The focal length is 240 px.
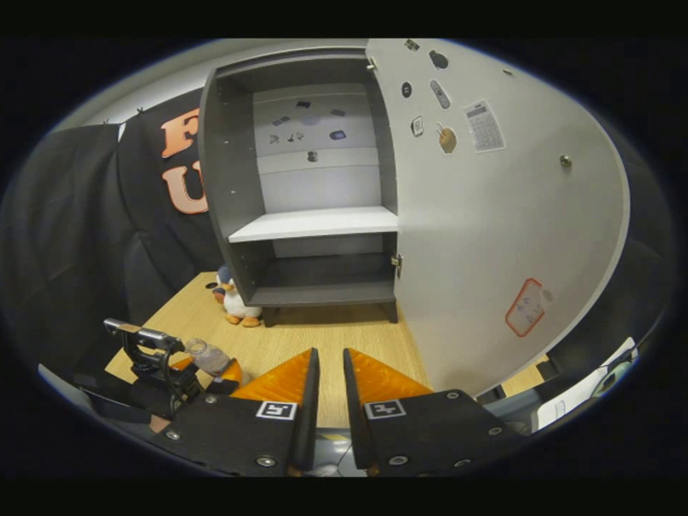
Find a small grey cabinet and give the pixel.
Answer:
(304, 215)

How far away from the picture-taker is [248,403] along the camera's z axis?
0.06 m

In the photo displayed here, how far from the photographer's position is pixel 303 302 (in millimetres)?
467

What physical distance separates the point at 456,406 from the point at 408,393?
1.12 inches

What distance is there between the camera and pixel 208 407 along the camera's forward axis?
0.182 ft

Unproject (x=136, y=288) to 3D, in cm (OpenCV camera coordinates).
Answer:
(-101.7, 16.4, 76.8)

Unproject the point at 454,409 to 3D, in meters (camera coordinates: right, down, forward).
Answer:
(0.042, 0.061, 0.058)

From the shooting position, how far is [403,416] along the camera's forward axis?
59 mm

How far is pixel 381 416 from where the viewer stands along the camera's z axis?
0.06 meters

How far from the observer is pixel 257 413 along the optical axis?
0.06 m

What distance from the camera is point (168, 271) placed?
32.13 inches

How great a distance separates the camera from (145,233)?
0.71m
